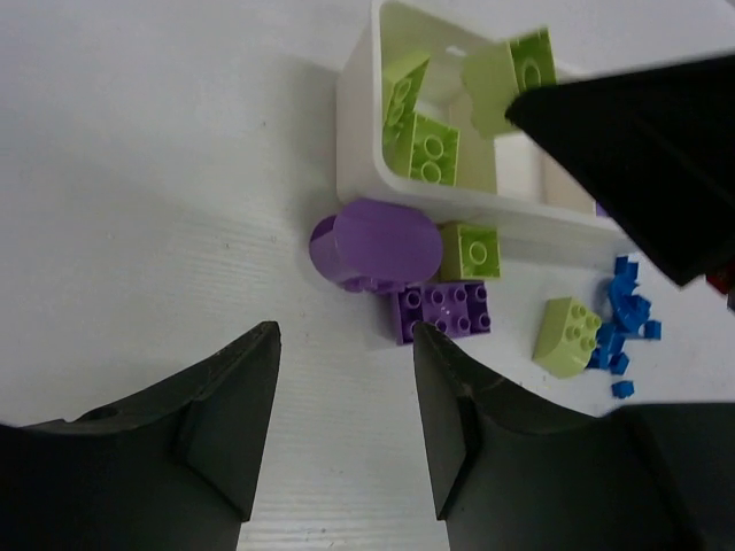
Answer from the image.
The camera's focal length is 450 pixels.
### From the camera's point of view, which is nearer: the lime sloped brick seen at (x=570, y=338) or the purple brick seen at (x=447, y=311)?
the purple brick

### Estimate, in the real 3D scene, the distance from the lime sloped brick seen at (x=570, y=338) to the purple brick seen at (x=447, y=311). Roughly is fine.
about 4 inches

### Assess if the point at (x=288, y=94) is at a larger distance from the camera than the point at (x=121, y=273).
yes

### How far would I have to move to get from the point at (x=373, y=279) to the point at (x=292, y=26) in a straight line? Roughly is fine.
about 6 inches

